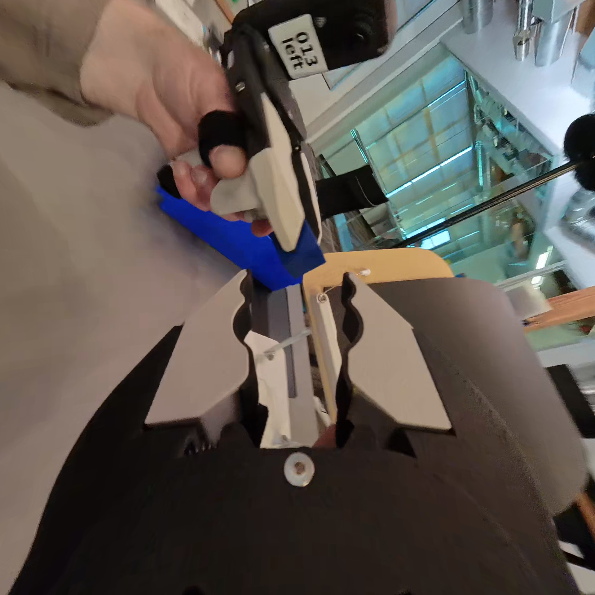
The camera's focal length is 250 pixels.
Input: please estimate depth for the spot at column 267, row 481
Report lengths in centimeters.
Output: 4.8cm.
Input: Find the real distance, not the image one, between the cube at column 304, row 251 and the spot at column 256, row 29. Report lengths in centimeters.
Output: 15.9cm.
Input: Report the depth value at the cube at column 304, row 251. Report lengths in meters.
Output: 0.150m.
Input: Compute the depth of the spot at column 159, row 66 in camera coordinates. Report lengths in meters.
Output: 0.167m.
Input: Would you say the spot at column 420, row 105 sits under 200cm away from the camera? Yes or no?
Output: No.
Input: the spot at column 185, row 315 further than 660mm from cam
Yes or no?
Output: No.
